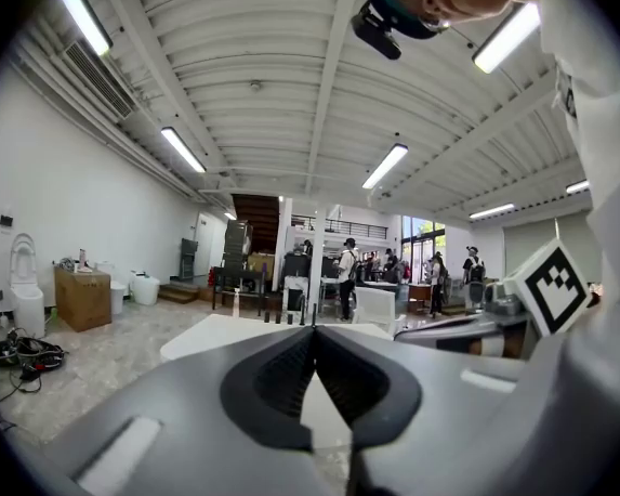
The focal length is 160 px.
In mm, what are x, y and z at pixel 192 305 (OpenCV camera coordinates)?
(-2393, 1167, 2800)

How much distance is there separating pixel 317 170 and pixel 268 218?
7.195ft

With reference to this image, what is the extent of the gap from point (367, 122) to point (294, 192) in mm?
2234

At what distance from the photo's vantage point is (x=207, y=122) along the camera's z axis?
1.76 m

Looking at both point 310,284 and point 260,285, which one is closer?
point 260,285

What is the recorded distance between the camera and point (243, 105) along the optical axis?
154.0cm

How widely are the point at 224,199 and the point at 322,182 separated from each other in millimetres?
3057

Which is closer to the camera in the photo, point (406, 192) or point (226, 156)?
point (226, 156)

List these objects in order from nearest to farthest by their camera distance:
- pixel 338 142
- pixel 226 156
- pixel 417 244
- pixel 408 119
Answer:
pixel 408 119
pixel 338 142
pixel 226 156
pixel 417 244

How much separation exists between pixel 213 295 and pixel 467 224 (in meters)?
7.48

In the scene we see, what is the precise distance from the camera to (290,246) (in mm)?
4943

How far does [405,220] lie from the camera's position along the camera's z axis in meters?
5.96

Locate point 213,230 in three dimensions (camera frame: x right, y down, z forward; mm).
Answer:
(-3393, -627, 5267)

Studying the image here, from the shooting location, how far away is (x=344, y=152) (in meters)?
2.33

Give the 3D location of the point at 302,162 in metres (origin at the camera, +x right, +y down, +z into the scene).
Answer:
(-0.147, -1.552, 2.767)

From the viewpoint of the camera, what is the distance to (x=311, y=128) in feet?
6.28

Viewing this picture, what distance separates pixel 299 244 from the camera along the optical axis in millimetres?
5693

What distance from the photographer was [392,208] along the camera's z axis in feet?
12.86

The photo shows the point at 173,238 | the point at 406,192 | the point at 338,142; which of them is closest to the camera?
the point at 338,142

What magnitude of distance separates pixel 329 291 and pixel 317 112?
359.1 cm

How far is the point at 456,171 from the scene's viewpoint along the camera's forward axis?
6.887ft

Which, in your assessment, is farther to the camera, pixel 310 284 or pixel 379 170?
pixel 310 284

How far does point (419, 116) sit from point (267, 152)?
7.554 feet
